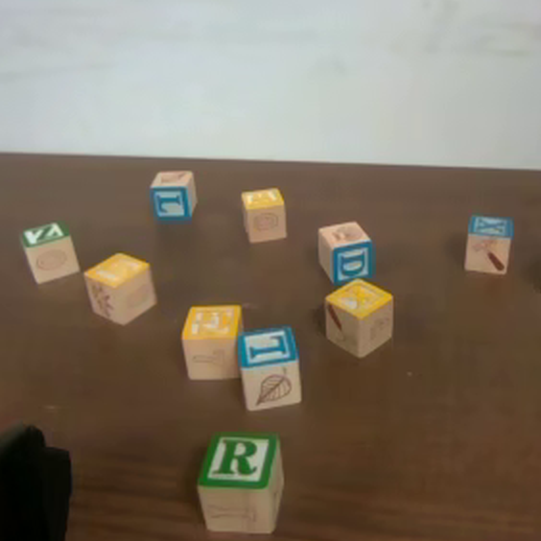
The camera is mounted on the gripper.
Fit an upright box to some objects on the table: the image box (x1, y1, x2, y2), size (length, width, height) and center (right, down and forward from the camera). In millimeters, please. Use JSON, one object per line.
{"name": "wooden alphabet block", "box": [198, 434, 284, 533], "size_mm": [33, 27, 31], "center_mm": [-10, 96, 285]}
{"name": "wooden alphabet block", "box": [238, 326, 301, 411], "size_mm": [31, 27, 33], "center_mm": [-1, 55, 347]}

